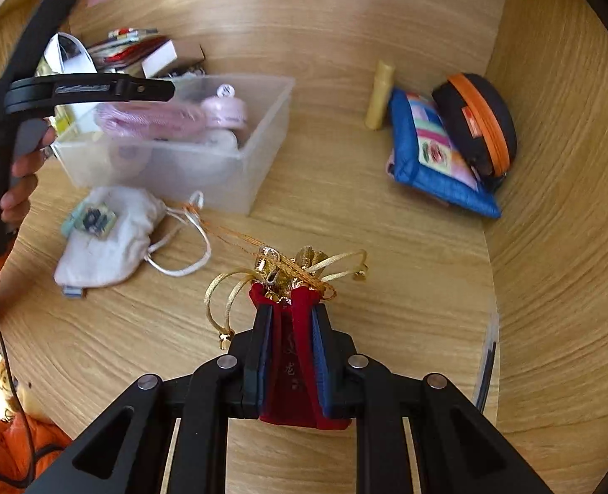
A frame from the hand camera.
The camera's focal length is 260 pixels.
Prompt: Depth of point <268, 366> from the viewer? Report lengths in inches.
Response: Approximately 3.0 in.

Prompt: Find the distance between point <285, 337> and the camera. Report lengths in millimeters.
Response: I'd estimate 103 mm.

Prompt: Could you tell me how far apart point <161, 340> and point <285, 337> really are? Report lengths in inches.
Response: 4.3 in

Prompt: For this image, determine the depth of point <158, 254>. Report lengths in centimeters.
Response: About 19.2 cm from the camera.

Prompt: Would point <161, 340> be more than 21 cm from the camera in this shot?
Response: Nope

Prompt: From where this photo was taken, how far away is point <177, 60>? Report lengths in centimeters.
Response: Roughly 26.1 cm.

